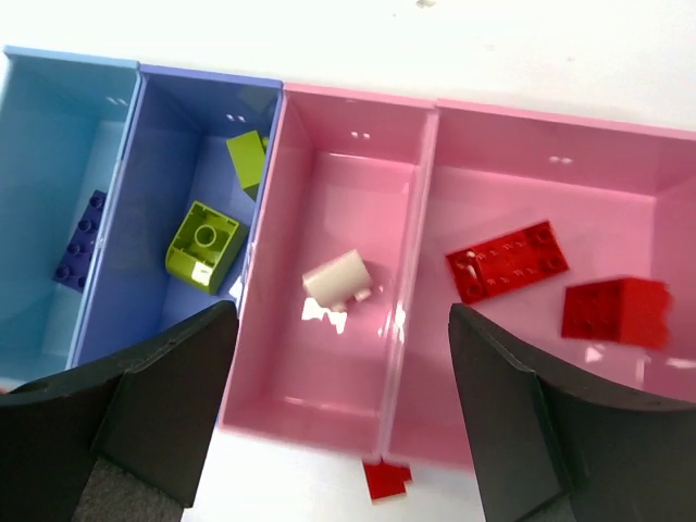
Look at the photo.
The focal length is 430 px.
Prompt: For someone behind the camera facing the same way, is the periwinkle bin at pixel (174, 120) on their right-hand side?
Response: no

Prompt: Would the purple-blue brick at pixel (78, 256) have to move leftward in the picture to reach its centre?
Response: no

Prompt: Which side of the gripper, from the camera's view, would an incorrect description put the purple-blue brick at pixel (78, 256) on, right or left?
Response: right

